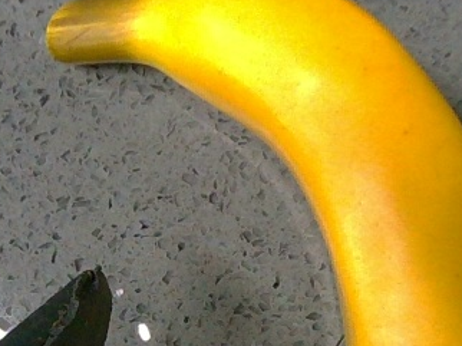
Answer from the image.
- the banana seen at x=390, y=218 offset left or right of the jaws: 1.2 centimeters right
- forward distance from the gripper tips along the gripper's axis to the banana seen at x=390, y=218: 0.7 centimeters
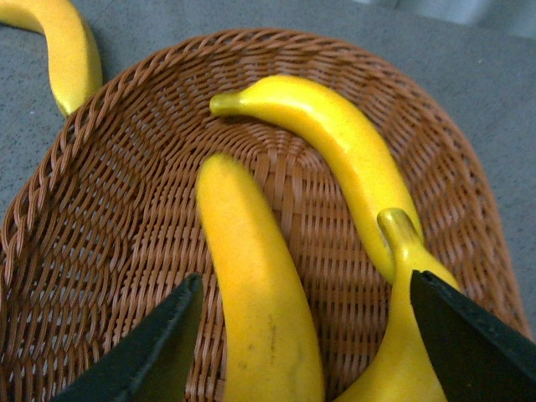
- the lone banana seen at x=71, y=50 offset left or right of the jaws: 16.6 centimeters left
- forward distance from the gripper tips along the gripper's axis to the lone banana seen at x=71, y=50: 21.3 centimeters
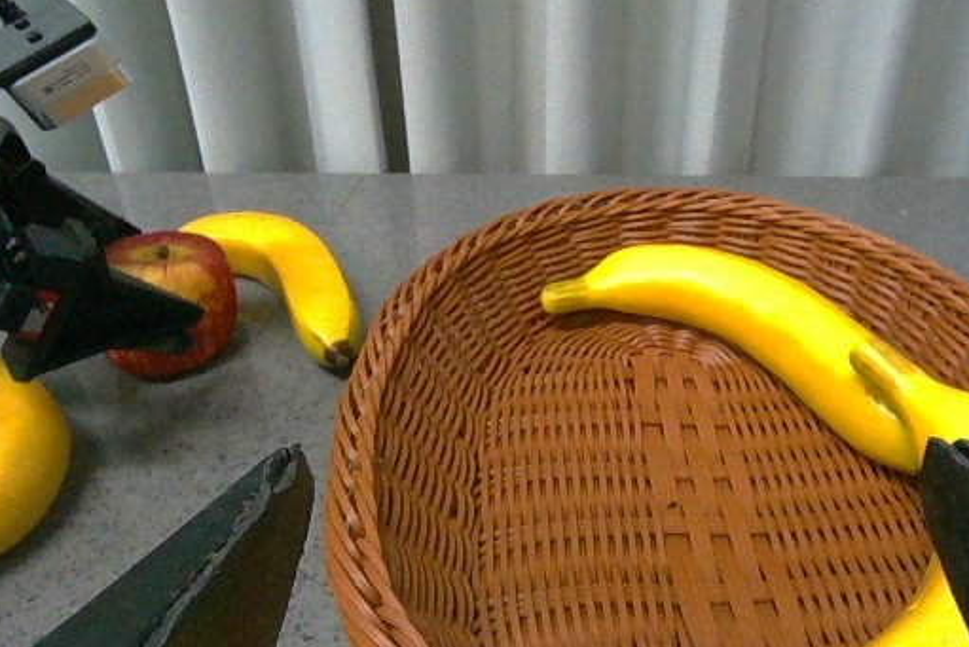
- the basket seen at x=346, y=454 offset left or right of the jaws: 6.7 centimeters left
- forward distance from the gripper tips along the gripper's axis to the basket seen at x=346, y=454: 10.6 centimeters
